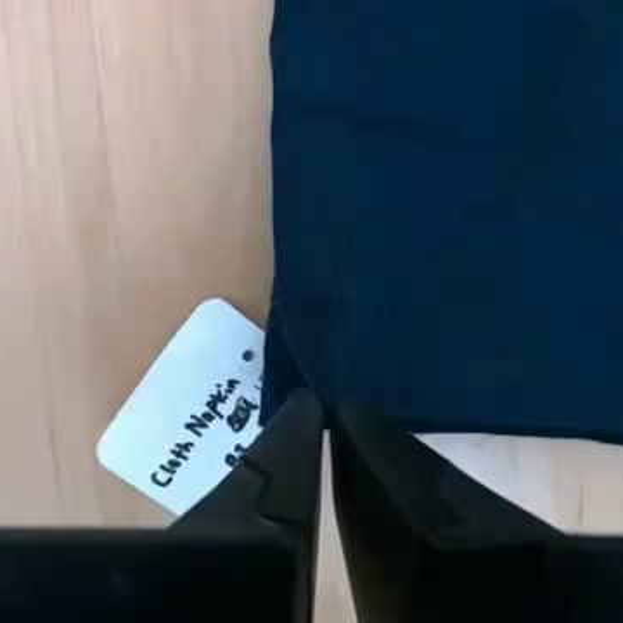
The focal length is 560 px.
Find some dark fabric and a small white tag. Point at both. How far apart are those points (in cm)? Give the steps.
Dark fabric: at (552, 154), depth ≈ 12.8 cm
Small white tag: at (182, 430), depth ≈ 14.5 cm
Offset in the image plane ≈ 11.0 cm
Depth offset = 14.5 - 12.8 = 1.7 cm
Distance = √(offset in the image plane² + depth offset²) = √(11.0² + 1.7²) = 11.1 cm
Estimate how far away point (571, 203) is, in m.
0.13
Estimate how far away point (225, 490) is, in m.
0.07
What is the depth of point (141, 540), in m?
0.03
